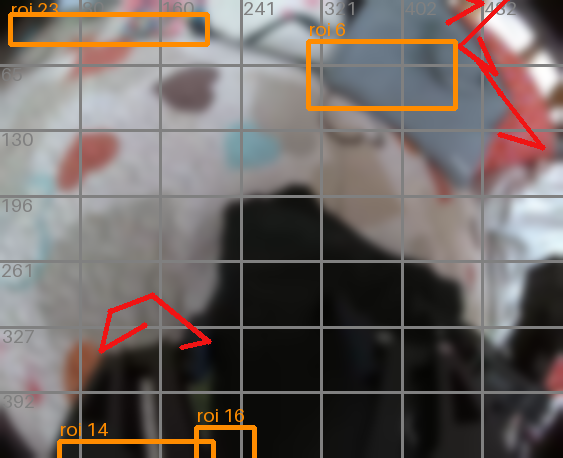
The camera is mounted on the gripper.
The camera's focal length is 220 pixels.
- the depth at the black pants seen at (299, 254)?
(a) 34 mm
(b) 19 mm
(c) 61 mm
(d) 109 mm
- d
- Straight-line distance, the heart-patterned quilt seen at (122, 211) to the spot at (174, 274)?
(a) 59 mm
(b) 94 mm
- a
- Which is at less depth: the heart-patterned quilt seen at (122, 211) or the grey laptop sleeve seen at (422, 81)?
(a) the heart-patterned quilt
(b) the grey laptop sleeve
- a
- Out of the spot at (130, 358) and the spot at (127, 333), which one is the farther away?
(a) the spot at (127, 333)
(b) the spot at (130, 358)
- a
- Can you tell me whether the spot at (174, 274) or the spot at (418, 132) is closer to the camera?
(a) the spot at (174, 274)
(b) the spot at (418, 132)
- a
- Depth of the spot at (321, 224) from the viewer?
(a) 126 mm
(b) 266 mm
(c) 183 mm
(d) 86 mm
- a
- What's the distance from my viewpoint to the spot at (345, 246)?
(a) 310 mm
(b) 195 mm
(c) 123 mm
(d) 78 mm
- c
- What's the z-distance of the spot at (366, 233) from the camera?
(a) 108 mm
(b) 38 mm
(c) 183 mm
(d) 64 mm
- c
